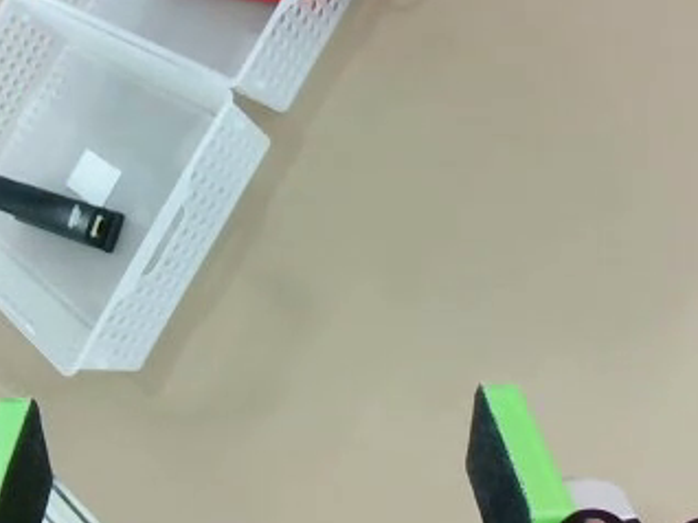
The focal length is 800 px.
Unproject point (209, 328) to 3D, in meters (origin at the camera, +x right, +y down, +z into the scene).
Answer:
(-0.095, 0.047, 0.540)

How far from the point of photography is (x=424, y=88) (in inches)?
20.26

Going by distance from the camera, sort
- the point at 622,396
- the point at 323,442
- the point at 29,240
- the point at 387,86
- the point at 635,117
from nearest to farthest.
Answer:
the point at 622,396, the point at 635,117, the point at 323,442, the point at 387,86, the point at 29,240

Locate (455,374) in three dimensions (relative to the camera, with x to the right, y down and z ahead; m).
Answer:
(0.063, 0.066, 0.463)

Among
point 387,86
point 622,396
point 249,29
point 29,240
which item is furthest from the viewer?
point 29,240

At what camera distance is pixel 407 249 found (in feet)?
1.621

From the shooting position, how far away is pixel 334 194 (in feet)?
1.721

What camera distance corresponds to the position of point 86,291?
593 millimetres

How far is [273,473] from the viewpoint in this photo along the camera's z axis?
1.626 feet

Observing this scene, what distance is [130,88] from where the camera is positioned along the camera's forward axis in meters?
0.624

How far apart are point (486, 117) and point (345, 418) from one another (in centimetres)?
20.5

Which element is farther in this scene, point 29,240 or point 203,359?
point 29,240

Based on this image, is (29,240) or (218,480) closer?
(218,480)

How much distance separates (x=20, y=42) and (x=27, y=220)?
0.574 feet

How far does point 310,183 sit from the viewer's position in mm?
535

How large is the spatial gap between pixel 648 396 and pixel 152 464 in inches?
12.91

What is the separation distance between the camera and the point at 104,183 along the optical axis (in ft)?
2.006

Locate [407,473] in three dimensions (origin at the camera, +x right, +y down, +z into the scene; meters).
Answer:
(0.036, 0.125, 0.460)

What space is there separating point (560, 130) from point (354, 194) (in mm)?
139

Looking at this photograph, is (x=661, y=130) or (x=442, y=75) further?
(x=442, y=75)

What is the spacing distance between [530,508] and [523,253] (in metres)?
0.366

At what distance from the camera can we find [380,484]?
0.466 m

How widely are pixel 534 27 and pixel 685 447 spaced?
27.3 cm
